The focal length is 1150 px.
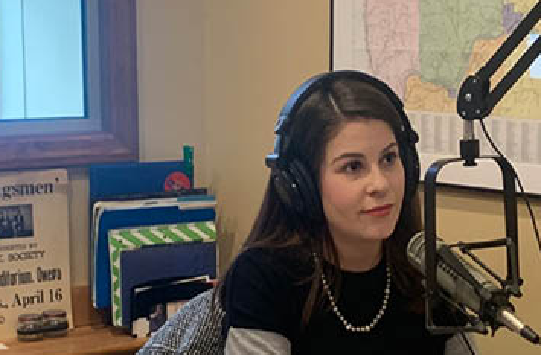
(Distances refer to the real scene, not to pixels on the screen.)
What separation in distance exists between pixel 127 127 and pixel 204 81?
27cm

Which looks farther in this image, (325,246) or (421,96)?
(421,96)

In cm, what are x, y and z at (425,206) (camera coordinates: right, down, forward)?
(18, 3, 133)

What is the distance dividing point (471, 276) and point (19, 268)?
1.67m

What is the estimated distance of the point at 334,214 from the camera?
1.73 metres

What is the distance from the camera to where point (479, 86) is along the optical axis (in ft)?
4.55

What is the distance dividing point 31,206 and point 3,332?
305 millimetres

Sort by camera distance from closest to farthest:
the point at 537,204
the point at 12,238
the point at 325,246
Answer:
1. the point at 325,246
2. the point at 537,204
3. the point at 12,238

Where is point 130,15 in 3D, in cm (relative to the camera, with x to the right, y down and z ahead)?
(-35, -40, 296)

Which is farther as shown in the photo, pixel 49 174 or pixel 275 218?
pixel 49 174

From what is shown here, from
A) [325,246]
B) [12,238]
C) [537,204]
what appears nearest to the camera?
[325,246]

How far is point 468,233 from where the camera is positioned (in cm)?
243

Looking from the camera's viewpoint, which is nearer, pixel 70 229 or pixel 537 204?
pixel 537 204

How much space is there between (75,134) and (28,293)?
407mm

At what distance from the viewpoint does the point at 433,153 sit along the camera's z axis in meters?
2.47

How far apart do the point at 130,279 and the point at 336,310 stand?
1127 mm

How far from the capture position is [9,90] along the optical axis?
295 cm

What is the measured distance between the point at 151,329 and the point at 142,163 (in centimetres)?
43

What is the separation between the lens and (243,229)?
3.03 meters

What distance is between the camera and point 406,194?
70.5 inches

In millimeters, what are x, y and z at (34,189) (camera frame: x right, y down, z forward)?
(-560, 31, 2794)

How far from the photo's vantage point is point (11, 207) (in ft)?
9.08

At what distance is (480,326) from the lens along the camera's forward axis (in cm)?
126
